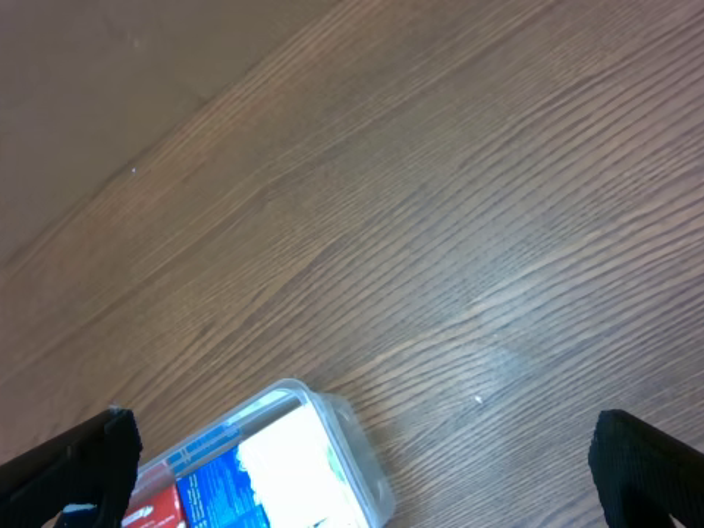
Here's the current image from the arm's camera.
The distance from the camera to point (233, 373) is 479 mm.
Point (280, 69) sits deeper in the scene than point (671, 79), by 159 mm.
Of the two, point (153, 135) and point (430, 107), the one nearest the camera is point (430, 107).
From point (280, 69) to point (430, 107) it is 191 mm.
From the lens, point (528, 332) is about 383 mm away.
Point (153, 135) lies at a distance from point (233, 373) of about 316 mm.
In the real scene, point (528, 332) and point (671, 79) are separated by 239 mm, point to point.
